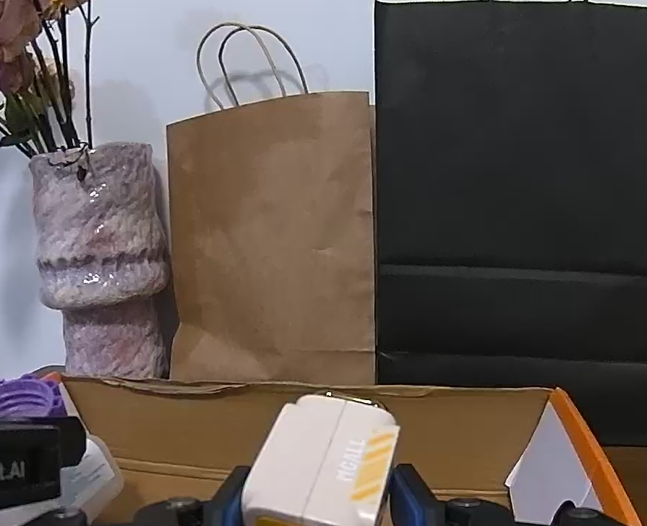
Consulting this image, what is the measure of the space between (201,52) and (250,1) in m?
0.07

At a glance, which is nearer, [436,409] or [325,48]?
[436,409]

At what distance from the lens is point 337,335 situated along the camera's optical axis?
1.441 ft

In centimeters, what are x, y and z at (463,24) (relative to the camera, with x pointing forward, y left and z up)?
(35.8, -10.0, 17.7)

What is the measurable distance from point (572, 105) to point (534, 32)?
60 millimetres

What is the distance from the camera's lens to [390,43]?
0.37 metres

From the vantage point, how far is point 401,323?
1.271ft

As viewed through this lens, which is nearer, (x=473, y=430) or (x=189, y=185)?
(x=473, y=430)

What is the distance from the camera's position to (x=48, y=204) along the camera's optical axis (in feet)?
1.48

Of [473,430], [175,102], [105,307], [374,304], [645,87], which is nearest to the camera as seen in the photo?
[473,430]

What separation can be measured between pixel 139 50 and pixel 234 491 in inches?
21.88

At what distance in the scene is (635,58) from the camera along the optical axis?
1.040 ft

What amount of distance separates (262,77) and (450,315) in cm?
30.2

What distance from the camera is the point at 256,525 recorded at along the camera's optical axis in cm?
10.8

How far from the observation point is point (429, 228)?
37.7 centimetres

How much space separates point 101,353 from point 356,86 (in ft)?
1.14

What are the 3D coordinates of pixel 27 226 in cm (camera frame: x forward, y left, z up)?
(63.0, 38.5, 6.0)

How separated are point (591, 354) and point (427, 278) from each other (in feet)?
0.43

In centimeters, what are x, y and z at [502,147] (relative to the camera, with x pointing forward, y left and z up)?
(35.6, -12.4, 8.4)

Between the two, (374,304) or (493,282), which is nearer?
(493,282)

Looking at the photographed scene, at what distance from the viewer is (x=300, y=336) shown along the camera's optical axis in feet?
1.47

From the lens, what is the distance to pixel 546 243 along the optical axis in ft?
1.16

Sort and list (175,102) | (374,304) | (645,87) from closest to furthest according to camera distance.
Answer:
(645,87) → (374,304) → (175,102)
